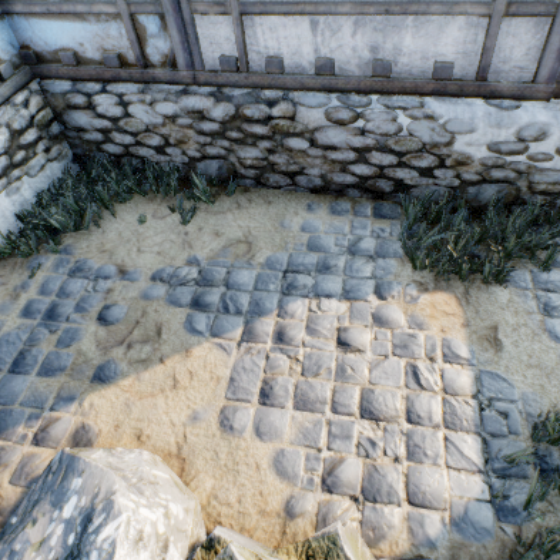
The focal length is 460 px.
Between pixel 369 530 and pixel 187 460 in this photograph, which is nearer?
pixel 369 530

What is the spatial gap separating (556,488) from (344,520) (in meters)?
1.24

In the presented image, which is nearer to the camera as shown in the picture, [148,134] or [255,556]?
[255,556]

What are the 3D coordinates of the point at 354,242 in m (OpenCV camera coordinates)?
(0.67, -0.34, 4.13)

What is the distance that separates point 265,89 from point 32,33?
2352 mm

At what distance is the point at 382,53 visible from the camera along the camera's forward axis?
3.65 m

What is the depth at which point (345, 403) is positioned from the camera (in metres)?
3.13

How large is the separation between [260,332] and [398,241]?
1.53m

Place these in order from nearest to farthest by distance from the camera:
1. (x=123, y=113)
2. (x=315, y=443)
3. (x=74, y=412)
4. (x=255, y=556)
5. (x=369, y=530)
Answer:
(x=255, y=556) → (x=369, y=530) → (x=315, y=443) → (x=74, y=412) → (x=123, y=113)

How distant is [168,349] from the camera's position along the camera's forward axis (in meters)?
3.55

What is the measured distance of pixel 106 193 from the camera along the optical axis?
4.63 metres

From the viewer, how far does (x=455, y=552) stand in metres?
2.51

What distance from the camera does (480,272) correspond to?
148 inches

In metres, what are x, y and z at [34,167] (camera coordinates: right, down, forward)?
(-2.50, -1.15, 4.64)

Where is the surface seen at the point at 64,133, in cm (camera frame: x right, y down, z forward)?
(-233, -159, 492)

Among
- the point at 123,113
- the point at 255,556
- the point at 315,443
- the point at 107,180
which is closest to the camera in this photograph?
the point at 255,556

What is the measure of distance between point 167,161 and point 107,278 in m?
1.49

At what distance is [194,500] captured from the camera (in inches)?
109

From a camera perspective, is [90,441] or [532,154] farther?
[532,154]

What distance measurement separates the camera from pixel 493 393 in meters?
3.08

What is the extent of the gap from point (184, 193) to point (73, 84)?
149 centimetres

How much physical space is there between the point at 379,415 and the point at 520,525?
3.15 feet

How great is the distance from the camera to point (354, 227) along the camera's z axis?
4263 mm
